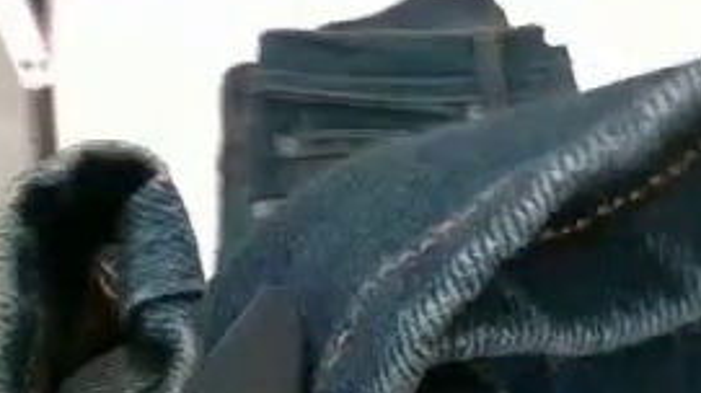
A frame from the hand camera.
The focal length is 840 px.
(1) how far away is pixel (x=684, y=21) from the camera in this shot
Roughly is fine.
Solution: It's about 22 in away.
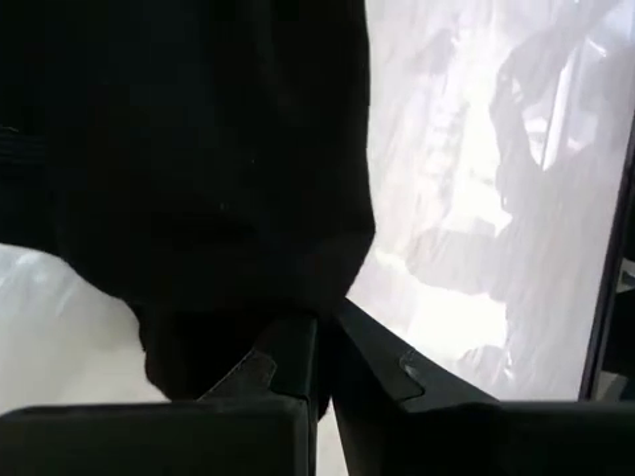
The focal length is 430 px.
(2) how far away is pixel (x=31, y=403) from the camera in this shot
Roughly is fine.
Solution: It's about 6 in away.
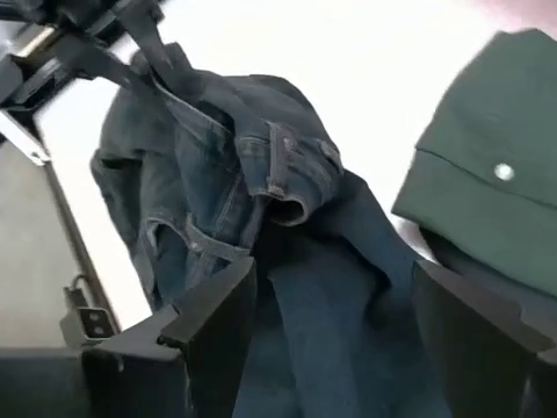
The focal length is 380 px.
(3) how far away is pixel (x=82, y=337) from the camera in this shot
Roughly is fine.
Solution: It's about 16 in away.
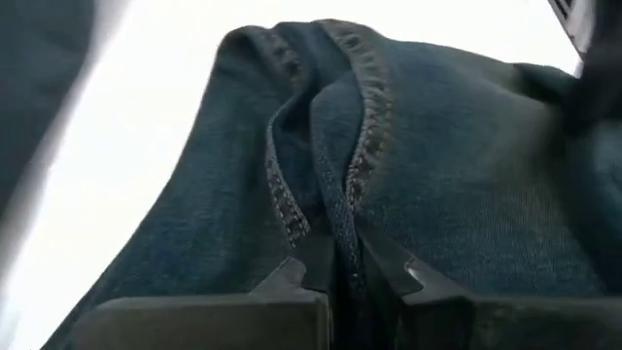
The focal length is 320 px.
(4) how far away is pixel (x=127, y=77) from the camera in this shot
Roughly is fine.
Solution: It's about 7 in away.
